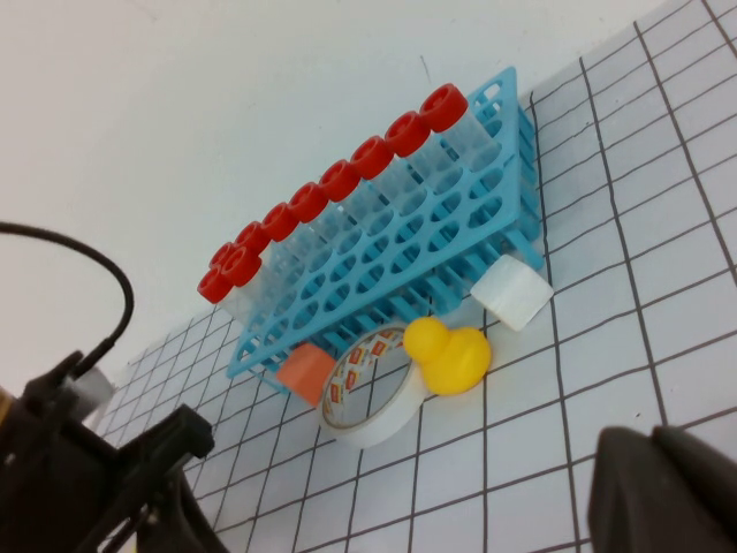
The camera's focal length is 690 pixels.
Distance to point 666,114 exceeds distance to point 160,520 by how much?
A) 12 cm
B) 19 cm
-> A
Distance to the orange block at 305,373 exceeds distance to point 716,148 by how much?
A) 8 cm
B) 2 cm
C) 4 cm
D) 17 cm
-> A
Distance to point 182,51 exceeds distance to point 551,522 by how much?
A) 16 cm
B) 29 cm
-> B
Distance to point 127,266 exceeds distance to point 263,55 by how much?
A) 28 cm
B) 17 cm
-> B
